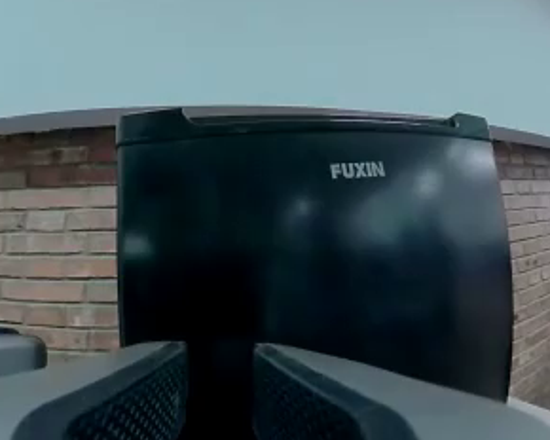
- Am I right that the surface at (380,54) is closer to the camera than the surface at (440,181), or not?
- no
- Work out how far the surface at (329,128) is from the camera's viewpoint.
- The surface at (329,128) lies at roughly 255 millimeters from the camera.
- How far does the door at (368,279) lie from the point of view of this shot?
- The z-distance from the camera to the door at (368,279) is 246 millimeters.
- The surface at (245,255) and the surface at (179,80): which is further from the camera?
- Given the surface at (245,255) and the surface at (179,80), the farther one from the lens is the surface at (179,80).
